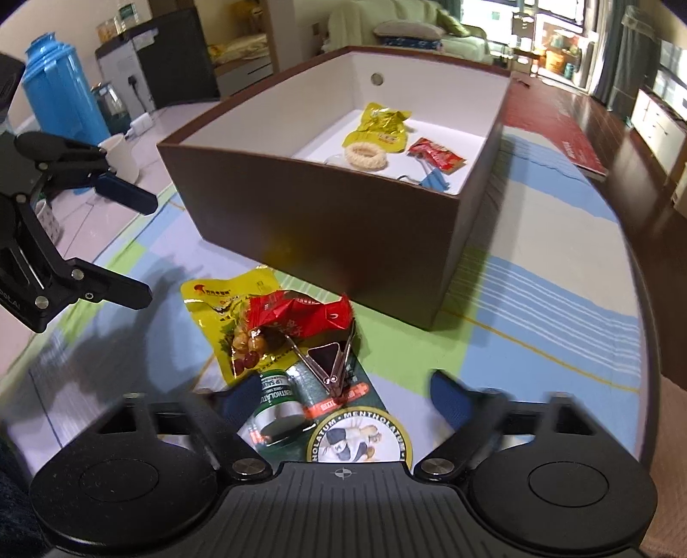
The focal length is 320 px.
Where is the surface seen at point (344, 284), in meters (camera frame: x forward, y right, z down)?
(0.239, 0.003, -0.009)

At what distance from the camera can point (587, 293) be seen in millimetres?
231

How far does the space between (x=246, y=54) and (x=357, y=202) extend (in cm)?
389.5

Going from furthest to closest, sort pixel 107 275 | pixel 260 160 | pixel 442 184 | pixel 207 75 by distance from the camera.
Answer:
pixel 207 75 > pixel 442 184 > pixel 260 160 > pixel 107 275

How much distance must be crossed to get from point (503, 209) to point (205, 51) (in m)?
1.19

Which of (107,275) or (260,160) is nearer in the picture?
(107,275)

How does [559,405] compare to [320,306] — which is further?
[320,306]

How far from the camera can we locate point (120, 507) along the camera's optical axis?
0.121ft

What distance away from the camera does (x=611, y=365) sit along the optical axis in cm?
18.9

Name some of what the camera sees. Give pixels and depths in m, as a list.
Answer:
- Mentholatum lip-balm card (326, 412): 0.202 m
- blue binder clip (434, 179): 0.315 m

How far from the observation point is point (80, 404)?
21.2cm

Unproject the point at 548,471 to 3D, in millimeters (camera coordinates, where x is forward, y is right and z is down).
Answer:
(48, 42, 36)

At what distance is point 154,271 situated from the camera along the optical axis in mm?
295

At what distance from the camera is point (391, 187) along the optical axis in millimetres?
148

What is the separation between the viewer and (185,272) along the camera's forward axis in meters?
0.29

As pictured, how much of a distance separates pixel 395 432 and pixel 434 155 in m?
0.31

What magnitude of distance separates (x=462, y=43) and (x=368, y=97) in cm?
298.8

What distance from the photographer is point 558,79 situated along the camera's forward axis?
281.5cm
